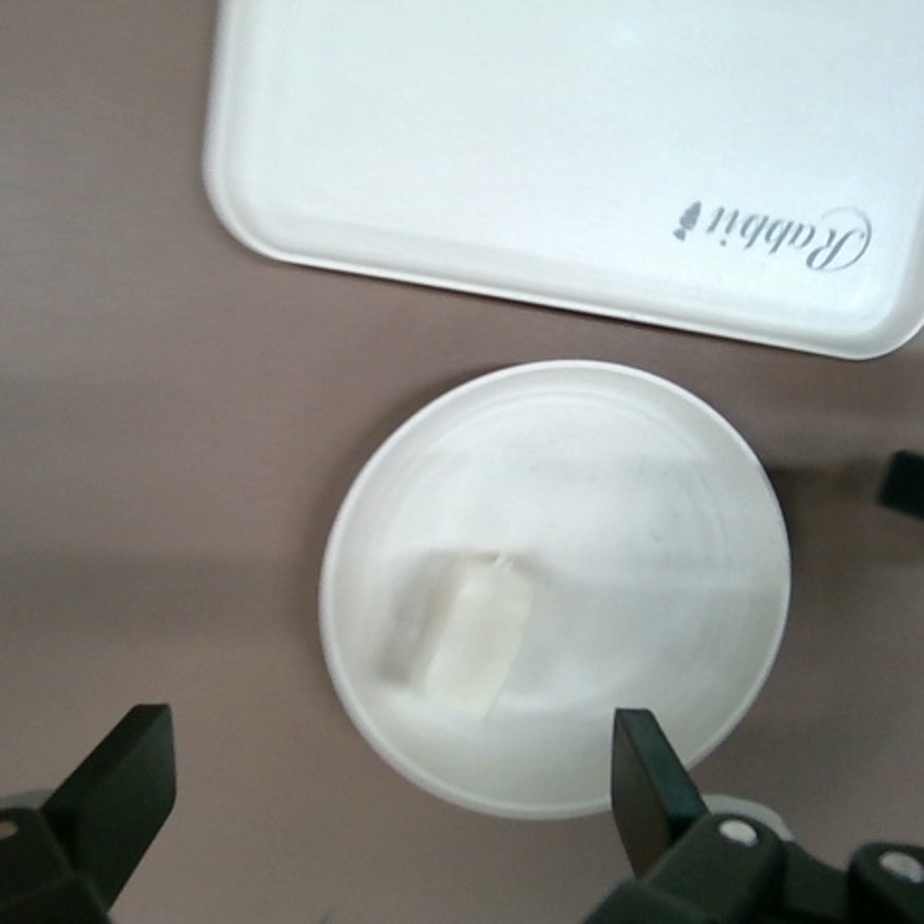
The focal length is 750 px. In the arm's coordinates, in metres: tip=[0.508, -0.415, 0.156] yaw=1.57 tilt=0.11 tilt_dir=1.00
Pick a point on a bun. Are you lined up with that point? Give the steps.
Bun: at (462, 624)
Where the gripper would land: (380, 569)
Offset right in the picture ≈ 0.035 m
Offset up in the picture ≈ -0.029 m
Picture right, in the arm's axes = (cos(yaw), sin(yaw)) = (cos(1.57), sin(1.57)) = (0.001, 1.000)
Picture up, in the arm's axes = (-sin(yaw), cos(yaw)) = (-1.000, 0.001)
Move = offset right · picture right + offset up · picture up = 0.035 · (0.001, 1.000) + (-0.029) · (-1.000, 0.001) = (0.029, 0.035) m
New position = tip + move = (0.508, -0.415) + (0.029, 0.035) = (0.537, -0.380) m
Length of the move = √(0.029² + 0.035²) = 0.045 m
Lined up (within 0.02 m)? 0.045 ≥ 0.02, so no
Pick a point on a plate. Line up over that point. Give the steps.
Plate: at (626, 522)
Where the gripper would land: (380, 569)
Offset right in the picture ≈ 0.108 m
Offset up in the picture ≈ 0.013 m
Picture right, in the arm's axes = (cos(yaw), sin(yaw)) = (cos(1.57), sin(1.57)) = (0.001, 1.000)
Picture up, in the arm's axes = (-sin(yaw), cos(yaw)) = (-1.000, 0.001)
Move = offset right · picture right + offset up · picture up = 0.108 · (0.001, 1.000) + 0.013 · (-1.000, 0.001) = (-0.013, 0.108) m
New position = tip + move = (0.508, -0.415) + (-0.013, 0.108) = (0.495, -0.307) m
Length of the move = √((-0.013)² + 0.108²) = 0.109 m
Lined up already (within 0.02 m)? 0.109 ≥ 0.02, so no
